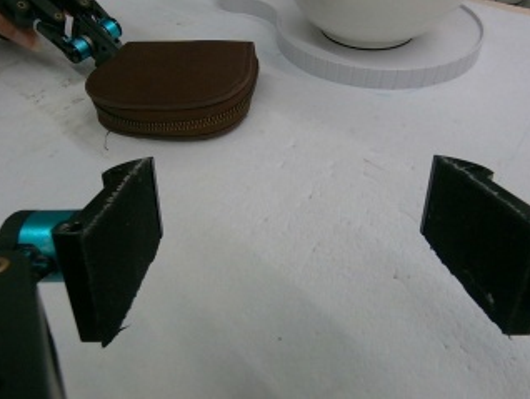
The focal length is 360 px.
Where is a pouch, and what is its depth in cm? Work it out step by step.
Position in the image: (170, 90)
Opposite edges: (87, 89), (254, 89)
Apparent size = 254 - 87 = 167 px
Actual size ~ 10.3 cm
Depth = focal length * actual size / apparent size = 360 * 10.3 / 167 = 22.2 cm
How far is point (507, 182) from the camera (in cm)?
19.4
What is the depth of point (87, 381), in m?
0.134
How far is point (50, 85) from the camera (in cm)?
27.8
